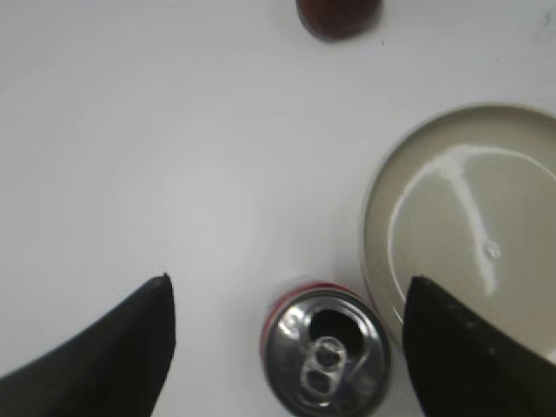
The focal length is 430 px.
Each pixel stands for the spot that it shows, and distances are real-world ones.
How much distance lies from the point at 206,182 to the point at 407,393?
21.6cm

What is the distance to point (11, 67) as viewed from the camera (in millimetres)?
355

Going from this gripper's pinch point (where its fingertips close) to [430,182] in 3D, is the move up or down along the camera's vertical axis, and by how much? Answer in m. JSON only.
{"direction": "up", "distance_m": 0.040}

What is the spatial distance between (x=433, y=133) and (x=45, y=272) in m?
0.31

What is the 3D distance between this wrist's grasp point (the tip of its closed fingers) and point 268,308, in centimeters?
21.0

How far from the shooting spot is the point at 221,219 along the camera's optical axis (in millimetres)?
335

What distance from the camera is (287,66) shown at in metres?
0.36

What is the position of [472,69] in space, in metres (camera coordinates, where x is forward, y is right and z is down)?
(0.360, 0.162, -0.105)

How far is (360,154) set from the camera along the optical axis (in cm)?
34.6

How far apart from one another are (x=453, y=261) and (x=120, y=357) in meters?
0.28

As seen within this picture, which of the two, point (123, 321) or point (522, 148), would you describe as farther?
point (522, 148)

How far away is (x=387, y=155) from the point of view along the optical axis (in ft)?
1.03

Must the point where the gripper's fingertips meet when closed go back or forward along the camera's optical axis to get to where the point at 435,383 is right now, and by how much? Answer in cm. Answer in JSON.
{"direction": "back", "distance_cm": 2.2}

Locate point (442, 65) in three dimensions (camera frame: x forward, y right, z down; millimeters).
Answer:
(360, 138, -108)

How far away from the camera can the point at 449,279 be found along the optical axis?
316 mm

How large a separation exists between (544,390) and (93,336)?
0.266ft

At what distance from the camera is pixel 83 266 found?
32.8 cm

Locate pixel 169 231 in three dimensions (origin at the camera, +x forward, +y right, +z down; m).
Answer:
(0.333, -0.084, 0.029)

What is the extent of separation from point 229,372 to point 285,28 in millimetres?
279

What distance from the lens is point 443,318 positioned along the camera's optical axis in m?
0.09

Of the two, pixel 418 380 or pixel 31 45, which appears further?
pixel 31 45

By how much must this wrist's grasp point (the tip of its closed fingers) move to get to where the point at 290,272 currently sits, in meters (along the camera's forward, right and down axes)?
(0.208, 0.007, 0.028)

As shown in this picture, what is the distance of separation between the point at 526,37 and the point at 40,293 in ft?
1.45

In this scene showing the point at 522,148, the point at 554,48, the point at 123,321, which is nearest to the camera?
the point at 123,321

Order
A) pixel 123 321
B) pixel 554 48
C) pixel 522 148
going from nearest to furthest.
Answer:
pixel 123 321 → pixel 522 148 → pixel 554 48

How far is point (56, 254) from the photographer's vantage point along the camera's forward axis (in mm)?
329
